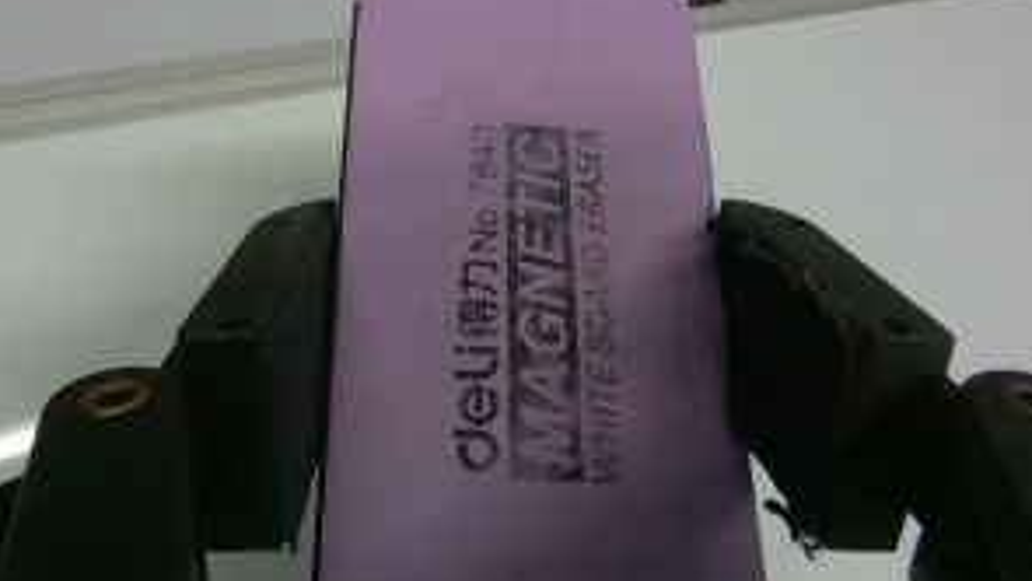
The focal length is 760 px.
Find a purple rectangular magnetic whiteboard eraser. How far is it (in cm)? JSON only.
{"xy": [540, 526], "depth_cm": 7.6}
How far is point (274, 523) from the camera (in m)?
0.07
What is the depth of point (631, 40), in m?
0.10
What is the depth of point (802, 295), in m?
0.07
